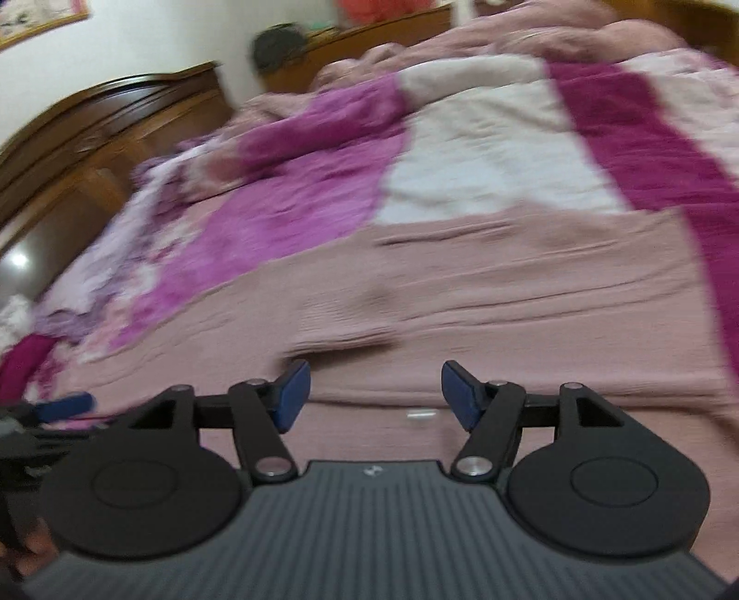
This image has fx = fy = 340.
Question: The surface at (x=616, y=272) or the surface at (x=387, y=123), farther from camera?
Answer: The surface at (x=387, y=123).

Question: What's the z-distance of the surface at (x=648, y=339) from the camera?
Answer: Approx. 16.3 cm.

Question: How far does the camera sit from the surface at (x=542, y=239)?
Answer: Approx. 26.6 cm.

